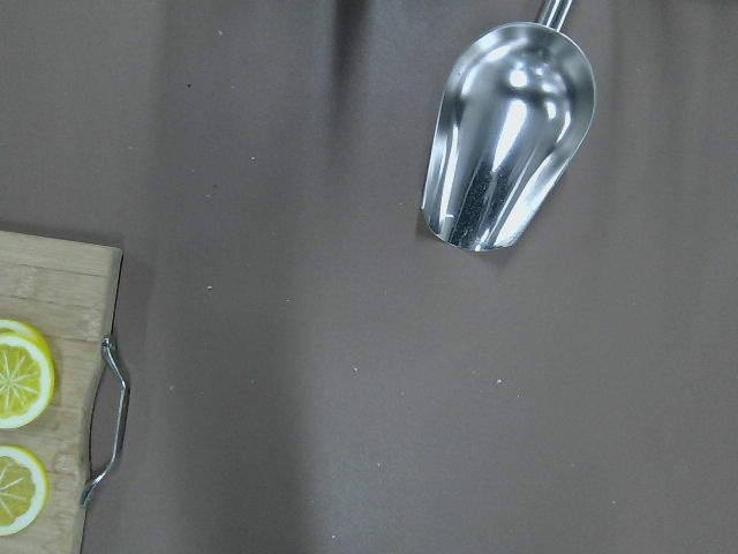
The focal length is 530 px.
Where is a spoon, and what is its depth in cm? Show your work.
Position in the image: (516, 114)
Opposite edges: (442, 103), (582, 143)
Size in the image = √((582 − 442)² + (143 − 103)²) = 146 px
Physical size ≈ 9.4 cm
Distance from the camera = focal length × physical size ÷ size in the image = 530 × 9.4 ÷ 146 = 34.1 cm
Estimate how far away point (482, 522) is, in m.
0.378
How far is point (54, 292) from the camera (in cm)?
35.6
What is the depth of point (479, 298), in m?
0.380
